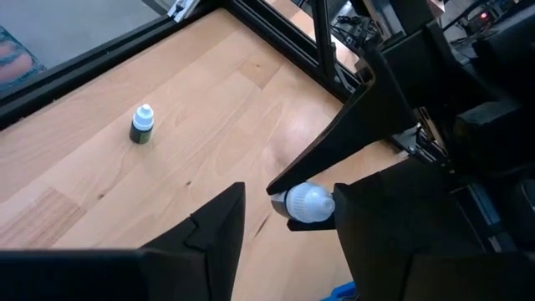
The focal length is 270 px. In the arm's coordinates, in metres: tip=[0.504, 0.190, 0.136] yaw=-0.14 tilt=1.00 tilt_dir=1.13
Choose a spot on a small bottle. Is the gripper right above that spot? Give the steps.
Small bottle: at (142, 125)
Spot straight below the gripper: (202, 260)
Gap right in the image ≈ -0.072 m
Gap up in the image ≈ 0.101 m
Image right, in the arm's axes = (cos(yaw), sin(yaw)) = (cos(-0.14), sin(-0.14)) = (0.990, -0.140)
Image up, in the arm's axes = (-sin(yaw), cos(yaw)) = (0.140, 0.990)
Move = gap right × image right + gap up × image up = -0.072 × (0.990, -0.140) + 0.101 × (0.140, 0.990) = (-0.057, 0.110) m
New position = tip + move = (0.504, 0.190) + (-0.057, 0.110) = (0.447, 0.300) m
Length of the move = √((-0.057)² + 0.110²) = 0.124 m
Lined up (within 0.02 m)? 0.124 ≥ 0.02, so no
